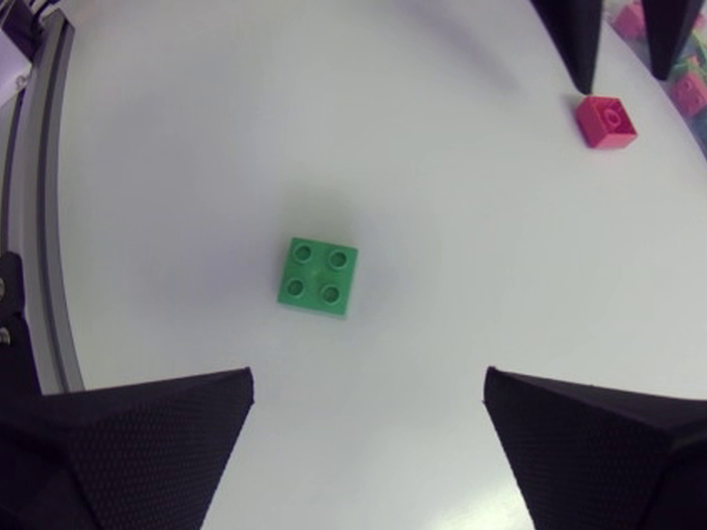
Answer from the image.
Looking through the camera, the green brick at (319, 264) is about 17.0 centimeters away.
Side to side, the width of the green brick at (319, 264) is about 3.1 centimeters.
